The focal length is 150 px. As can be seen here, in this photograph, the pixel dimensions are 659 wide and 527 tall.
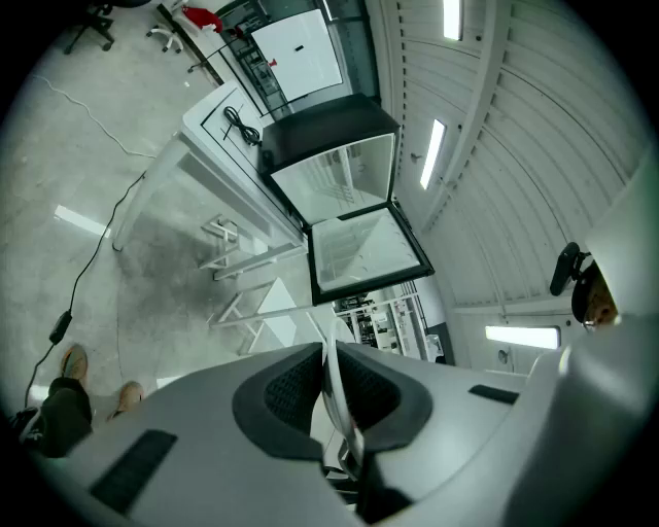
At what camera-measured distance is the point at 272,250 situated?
0.847m

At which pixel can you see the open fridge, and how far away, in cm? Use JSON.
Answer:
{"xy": [335, 170], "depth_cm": 72.5}

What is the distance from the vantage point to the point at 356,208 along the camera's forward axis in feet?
2.464

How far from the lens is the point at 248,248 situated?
82.9 cm

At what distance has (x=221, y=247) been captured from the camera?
1.043 metres

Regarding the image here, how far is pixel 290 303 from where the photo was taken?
1.090m

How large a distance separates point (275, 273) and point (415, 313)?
3386 mm

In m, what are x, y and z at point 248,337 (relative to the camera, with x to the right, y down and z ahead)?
(-0.607, 0.558, 1.021)

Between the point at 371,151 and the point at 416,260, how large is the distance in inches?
20.86

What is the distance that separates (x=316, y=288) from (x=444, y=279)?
12.507 feet

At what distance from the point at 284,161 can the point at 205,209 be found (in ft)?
3.022

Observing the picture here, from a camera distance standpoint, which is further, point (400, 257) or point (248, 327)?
point (248, 327)

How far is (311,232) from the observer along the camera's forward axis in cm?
76.8

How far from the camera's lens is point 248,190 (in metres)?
0.405

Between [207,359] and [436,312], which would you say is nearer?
[207,359]

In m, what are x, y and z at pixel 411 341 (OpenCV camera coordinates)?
(1.956, 1.903, 3.280)

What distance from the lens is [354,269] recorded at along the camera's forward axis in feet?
1.946
